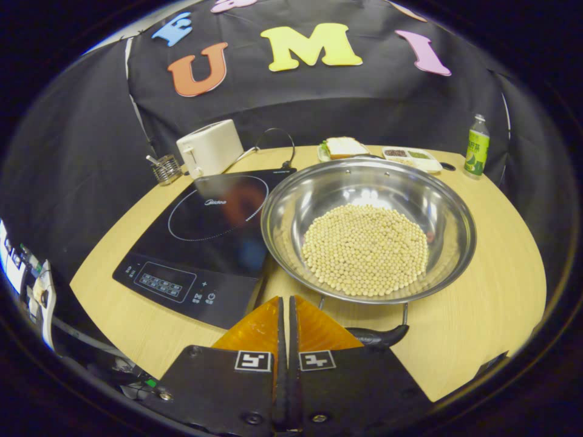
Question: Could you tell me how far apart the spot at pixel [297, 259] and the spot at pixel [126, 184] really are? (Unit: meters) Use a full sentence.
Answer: Between the spot at pixel [297, 259] and the spot at pixel [126, 184], the distance is 1.06 meters.

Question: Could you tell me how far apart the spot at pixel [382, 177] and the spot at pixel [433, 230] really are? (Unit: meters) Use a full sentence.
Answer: Between the spot at pixel [382, 177] and the spot at pixel [433, 230], the distance is 0.14 meters.

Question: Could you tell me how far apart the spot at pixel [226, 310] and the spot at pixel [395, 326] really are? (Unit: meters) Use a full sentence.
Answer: Between the spot at pixel [226, 310] and the spot at pixel [395, 326], the distance is 0.19 meters.

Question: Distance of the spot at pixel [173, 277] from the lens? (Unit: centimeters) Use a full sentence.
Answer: In this image, the depth of the spot at pixel [173, 277] is roughly 21 centimeters.

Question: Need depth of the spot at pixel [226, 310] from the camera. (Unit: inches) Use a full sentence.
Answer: In this image, the depth of the spot at pixel [226, 310] is roughly 7 inches.

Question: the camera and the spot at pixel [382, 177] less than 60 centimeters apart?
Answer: yep

